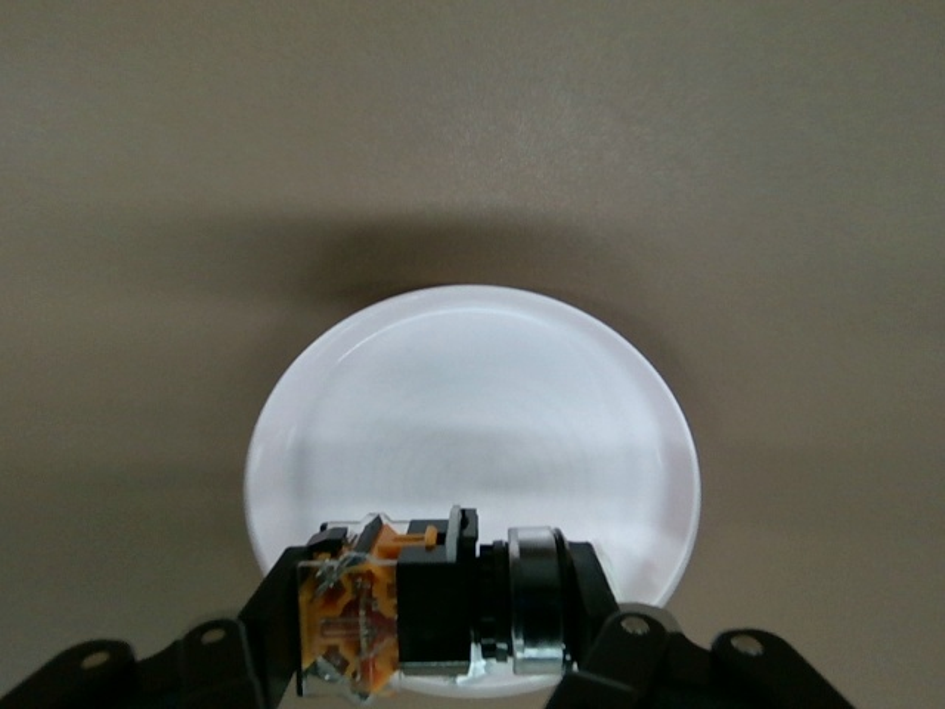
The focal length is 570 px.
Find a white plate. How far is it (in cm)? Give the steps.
Location: (493, 399)
Edges: (261, 419), (695, 455)
Apparent size = √((695 − 261)² + (455 − 419)²) = 435 px
Physical size ≈ 17.1 cm
Distance = focal length × physical size / apparent size = 570 × 17.1 / 435 = 22.4 cm
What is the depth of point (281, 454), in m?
0.231
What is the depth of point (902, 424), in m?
0.236
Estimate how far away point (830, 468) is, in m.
0.242
